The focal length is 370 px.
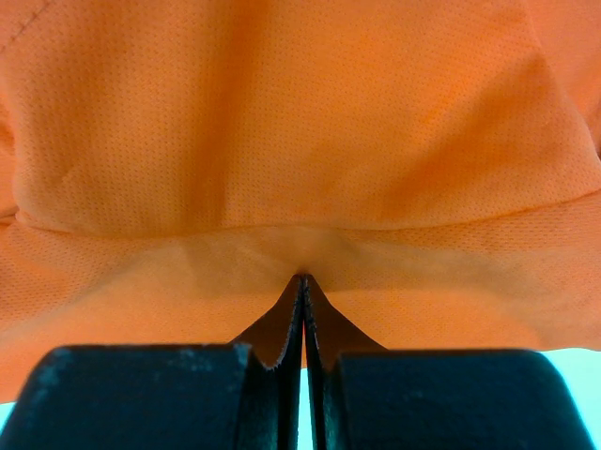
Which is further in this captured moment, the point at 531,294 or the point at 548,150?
the point at 531,294

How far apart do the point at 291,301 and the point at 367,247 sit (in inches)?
1.50

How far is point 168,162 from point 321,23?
0.058m

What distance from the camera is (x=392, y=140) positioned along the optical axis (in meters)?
0.114

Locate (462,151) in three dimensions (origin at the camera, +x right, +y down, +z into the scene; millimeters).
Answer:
(49, -25, 117)

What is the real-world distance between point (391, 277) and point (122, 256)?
0.099 meters

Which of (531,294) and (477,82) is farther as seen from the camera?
(531,294)

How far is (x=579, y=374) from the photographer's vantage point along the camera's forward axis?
0.195 m

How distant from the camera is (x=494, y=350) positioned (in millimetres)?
34

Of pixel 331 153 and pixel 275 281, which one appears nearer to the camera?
pixel 331 153

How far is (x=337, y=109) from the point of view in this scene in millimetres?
108

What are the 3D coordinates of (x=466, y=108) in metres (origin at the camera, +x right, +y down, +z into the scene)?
(0.047, -0.037, 0.110)

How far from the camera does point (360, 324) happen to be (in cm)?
15.2

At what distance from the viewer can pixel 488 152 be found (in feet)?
0.380

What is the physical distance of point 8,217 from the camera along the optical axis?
4.97 inches

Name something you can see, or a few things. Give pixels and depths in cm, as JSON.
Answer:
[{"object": "t-shirt", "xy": [300, 121], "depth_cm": 10.9}]

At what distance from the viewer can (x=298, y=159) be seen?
11.5 centimetres

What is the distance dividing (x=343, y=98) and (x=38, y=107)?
0.083m
